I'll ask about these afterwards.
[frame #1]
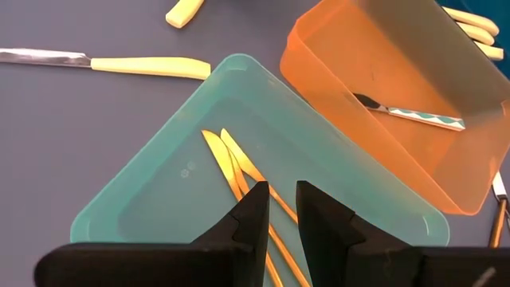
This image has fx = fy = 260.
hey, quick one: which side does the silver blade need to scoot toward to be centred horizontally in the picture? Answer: Right.
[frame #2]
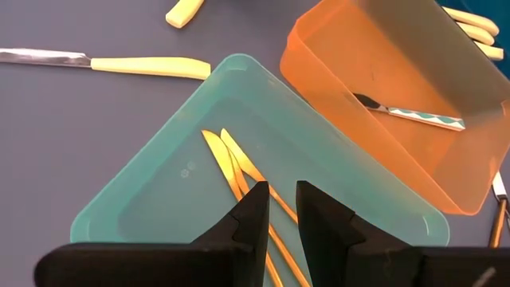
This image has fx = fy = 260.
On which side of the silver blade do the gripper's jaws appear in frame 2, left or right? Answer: Right.
